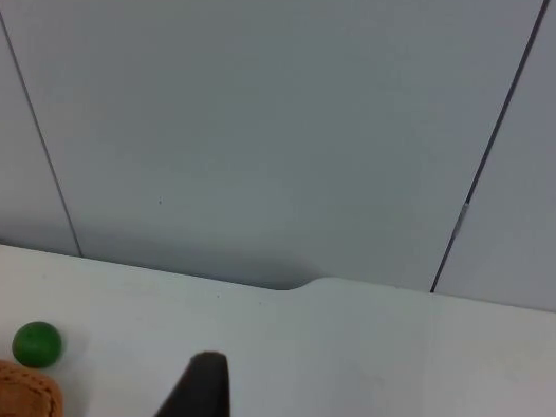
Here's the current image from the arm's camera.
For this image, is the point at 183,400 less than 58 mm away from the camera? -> nope
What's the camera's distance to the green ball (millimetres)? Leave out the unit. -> 599
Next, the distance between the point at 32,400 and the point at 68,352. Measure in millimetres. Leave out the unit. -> 102
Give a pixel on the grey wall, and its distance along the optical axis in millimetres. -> 270,110, 543 mm
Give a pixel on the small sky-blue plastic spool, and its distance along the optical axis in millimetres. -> small sky-blue plastic spool not visible
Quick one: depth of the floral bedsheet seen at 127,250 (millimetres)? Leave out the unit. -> not found
